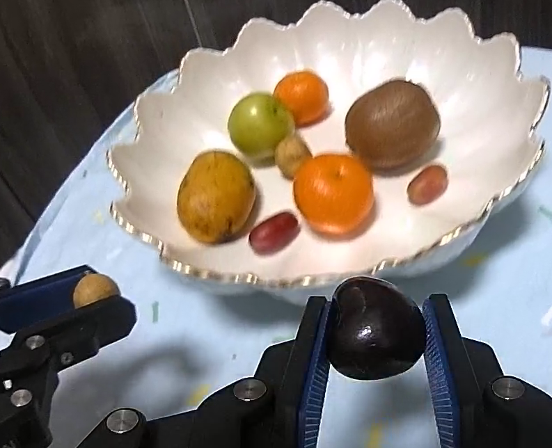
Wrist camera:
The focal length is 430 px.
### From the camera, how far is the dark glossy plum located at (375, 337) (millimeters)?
102 millimeters

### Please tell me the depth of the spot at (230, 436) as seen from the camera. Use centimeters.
6.8 centimeters

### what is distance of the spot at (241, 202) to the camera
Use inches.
10.4 inches

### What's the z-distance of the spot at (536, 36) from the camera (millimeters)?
469 millimeters

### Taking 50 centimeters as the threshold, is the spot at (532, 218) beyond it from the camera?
No

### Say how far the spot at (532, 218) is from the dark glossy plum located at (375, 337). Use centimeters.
17.8 centimeters

